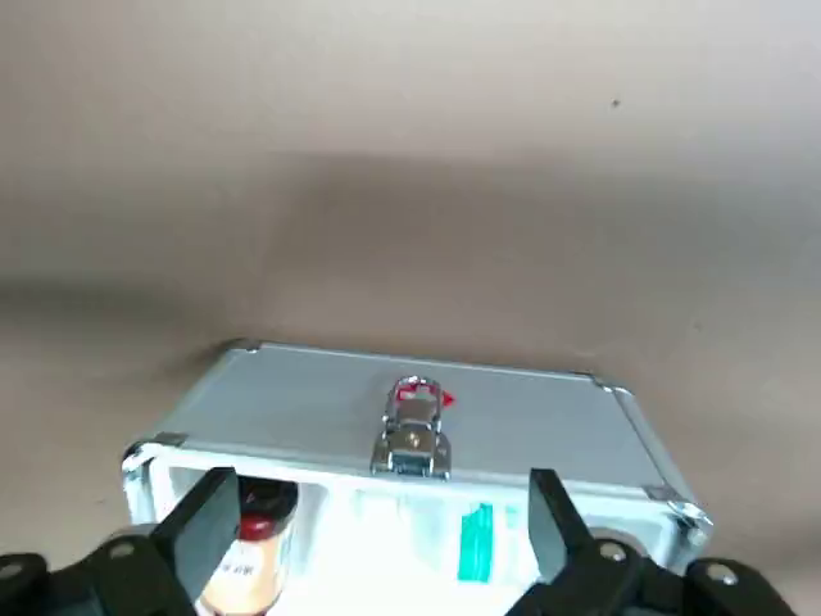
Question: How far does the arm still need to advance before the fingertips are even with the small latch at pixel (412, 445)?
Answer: ~5.5cm

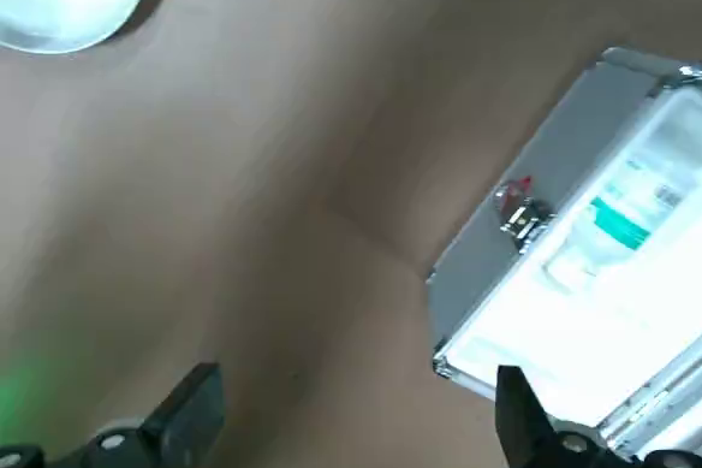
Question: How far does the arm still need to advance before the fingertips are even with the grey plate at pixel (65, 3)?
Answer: ~20.0cm

